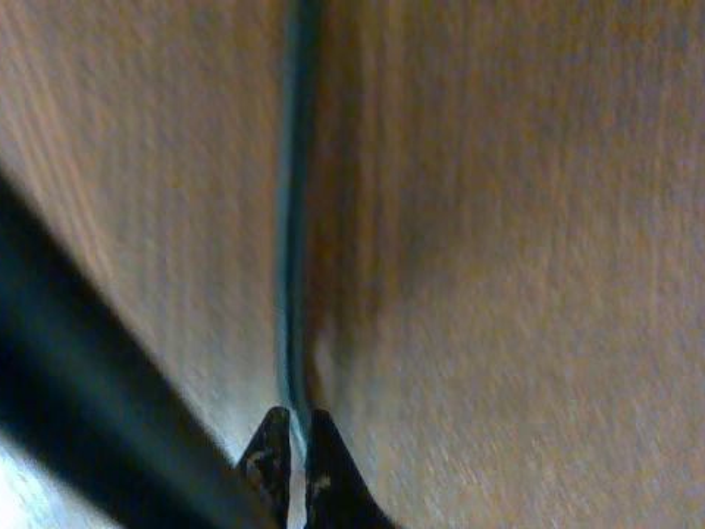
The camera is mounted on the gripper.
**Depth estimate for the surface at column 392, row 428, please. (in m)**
0.119 metres

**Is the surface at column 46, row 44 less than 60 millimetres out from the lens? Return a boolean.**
false

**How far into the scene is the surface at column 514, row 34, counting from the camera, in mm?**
92 millimetres

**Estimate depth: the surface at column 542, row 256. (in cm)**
10.8 centimetres

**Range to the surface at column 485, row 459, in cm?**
12.5 centimetres

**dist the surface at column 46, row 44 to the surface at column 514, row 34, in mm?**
89 millimetres

